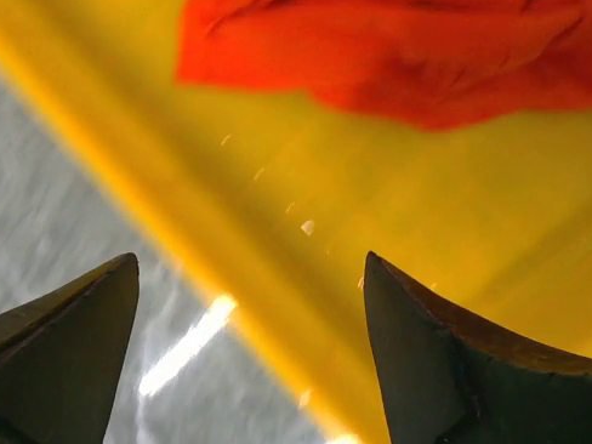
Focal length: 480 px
Hey, is the hand aimed at the orange cloth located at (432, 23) to within about 40 mm?
A. Yes
B. No
-> B
Forward distance along the approach axis, fingertips to the orange cloth?
A. 129 mm
B. 217 mm
-> A
